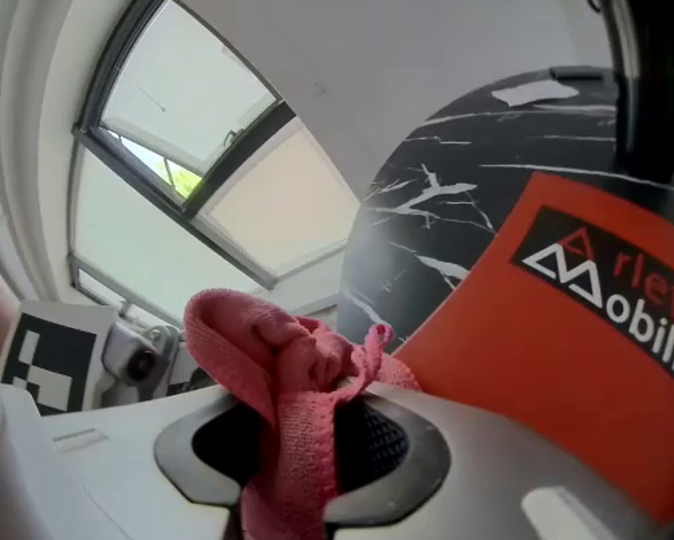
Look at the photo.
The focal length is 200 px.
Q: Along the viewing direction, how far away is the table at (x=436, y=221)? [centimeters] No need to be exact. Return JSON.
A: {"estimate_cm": 19}
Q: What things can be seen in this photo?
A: In view are a gripper, a pink cloth, a black marbled surface with white streaks, an orange-red panel with lettering, windows, a black and white marker and a small grey device.
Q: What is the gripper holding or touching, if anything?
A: The gripper is holding a crumpled pink cloth.
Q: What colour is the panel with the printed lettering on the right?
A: The panel is orange-red.
